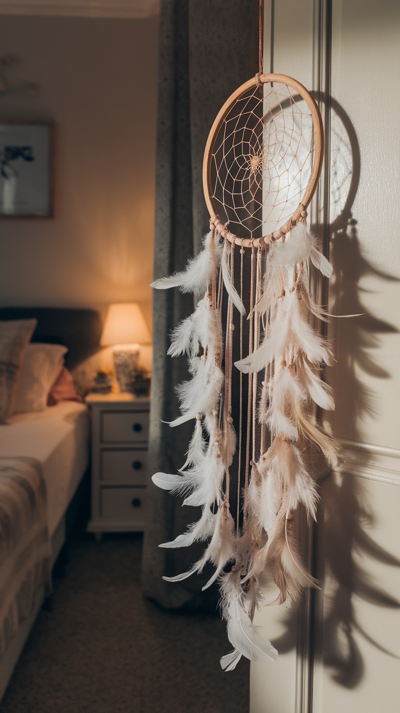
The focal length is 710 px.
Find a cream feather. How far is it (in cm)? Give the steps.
Pixel: (287, 338)
Edges: (240, 370), (308, 324)
Size in pixels = √((308 − 240)² + (370 − 324)²) = 82 px
Actual size ≈ 8.9 cm
Distance = focal length × actual size ÷ size in pixels = 710 × 8.9 ÷ 82 = 77.1 cm
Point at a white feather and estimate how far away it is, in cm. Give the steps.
Pixel: (243, 623)
Edges: (223, 577), (262, 660)
Size in pixels = √((262 − 223)² + (660 − 577)²) = 92 px
Actual size ≈ 10.4 cm
Distance = focal length × actual size ÷ size in pixels = 710 × 10.4 ÷ 92 = 80.3 cm
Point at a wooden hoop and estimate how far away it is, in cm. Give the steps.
Pixel: (313, 171)
Edges: (244, 246), (283, 74)
Size in pixels = √((283 − 244)² + (246 − 74)²) = 176 px
Actual size ≈ 19.6 cm
Distance = focal length × actual size ÷ size in pixels = 710 × 19.6 ÷ 176 = 79.1 cm
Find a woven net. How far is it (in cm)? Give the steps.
Pixel: (261, 160)
Edges: (244, 237), (279, 83)
Size in pixels = √((279 − 244)² + (237 − 83)²) = 158 px
Actual size ≈ 19.1 cm
Distance = focal length × actual size ÷ size in pixels = 710 × 19.1 ÷ 158 = 85.8 cm
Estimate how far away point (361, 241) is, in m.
0.78
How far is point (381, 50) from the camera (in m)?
0.76
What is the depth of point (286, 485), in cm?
78.8
